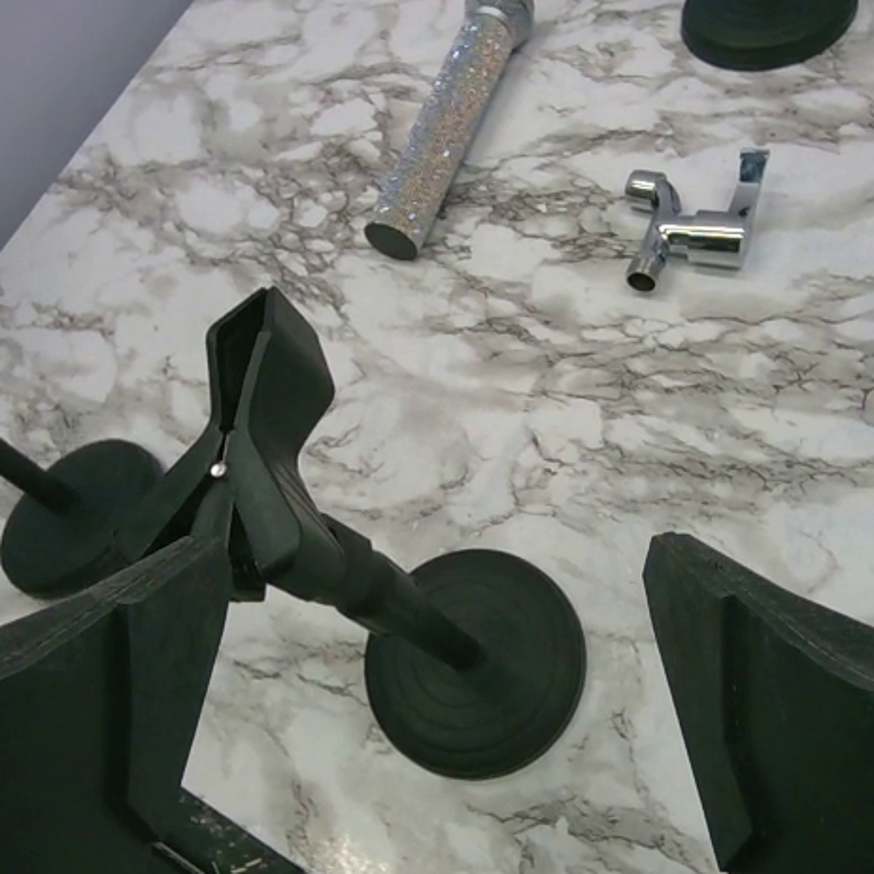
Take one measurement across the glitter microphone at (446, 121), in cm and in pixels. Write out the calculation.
Real size ≈ 4.0 cm
Edge pixels: (421, 110), (473, 134)
Apparent size = √((473 − 421)² + (134 − 110)²) = 57 px
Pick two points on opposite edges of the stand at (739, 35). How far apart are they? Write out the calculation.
Real size ≈ 9.9 cm
Edge pixels: (682, 35), (840, 35)
Apparent size = 840 − 682 = 158 px
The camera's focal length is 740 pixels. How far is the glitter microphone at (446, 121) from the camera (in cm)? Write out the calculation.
Distance = focal length × real size / apparent size = 740 × 4.0 / 57 = 51.9 cm
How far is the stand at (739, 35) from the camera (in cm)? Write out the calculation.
Distance = focal length × real size / apparent size = 740 × 9.9 / 158 = 46.4 cm
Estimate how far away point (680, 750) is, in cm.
32.5
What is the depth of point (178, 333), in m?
0.528
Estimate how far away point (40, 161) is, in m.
0.683
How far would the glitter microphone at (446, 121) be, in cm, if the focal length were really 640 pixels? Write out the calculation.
Distance = focal length × real size / apparent size = 640 × 4.0 / 57 = 44.9 cm
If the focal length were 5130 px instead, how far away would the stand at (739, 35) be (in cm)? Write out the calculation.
Distance = focal length × real size / apparent size = 5130 × 9.9 / 158 = 321.4 cm
